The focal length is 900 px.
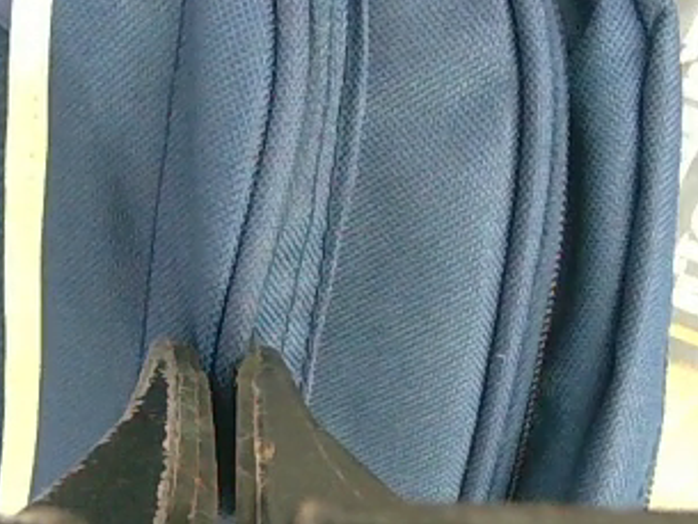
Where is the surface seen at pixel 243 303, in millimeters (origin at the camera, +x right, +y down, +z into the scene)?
(-15, 6, 127)

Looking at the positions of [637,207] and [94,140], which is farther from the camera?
[637,207]

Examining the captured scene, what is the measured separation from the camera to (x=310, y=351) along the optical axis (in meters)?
0.139

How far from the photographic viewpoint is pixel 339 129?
5.47 inches

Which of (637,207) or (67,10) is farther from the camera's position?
(637,207)

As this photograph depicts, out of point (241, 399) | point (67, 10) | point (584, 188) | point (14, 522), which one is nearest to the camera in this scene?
point (14, 522)

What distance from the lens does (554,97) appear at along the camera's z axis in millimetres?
153

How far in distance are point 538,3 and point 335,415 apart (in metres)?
0.075

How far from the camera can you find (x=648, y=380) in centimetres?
16.5

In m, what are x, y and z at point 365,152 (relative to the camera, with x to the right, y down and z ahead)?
(0.002, -0.017, 0.144)

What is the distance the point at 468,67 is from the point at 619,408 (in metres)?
0.065

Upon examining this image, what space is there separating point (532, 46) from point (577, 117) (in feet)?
0.056

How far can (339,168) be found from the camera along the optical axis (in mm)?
139

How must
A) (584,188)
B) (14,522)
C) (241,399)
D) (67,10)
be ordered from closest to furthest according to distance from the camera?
(14,522), (241,399), (67,10), (584,188)

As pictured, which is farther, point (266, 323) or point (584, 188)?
point (584, 188)

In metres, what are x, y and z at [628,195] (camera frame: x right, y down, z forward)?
(0.047, -0.011, 0.159)

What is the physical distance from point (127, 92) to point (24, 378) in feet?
0.181

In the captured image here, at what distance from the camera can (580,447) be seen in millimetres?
167

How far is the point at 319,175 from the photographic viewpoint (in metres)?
0.136

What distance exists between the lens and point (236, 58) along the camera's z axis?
12.8cm

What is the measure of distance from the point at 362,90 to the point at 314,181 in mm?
17

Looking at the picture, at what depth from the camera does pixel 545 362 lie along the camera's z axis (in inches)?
6.52

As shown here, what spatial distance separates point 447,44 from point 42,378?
8.9 centimetres
